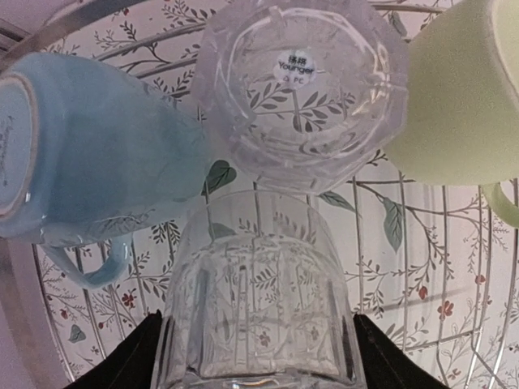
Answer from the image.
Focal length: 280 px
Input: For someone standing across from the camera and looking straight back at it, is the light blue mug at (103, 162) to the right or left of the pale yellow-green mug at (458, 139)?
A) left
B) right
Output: B
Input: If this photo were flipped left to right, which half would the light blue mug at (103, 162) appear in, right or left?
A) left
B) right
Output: B
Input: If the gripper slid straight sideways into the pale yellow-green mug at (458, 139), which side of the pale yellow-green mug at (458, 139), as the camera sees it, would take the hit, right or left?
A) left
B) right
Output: A
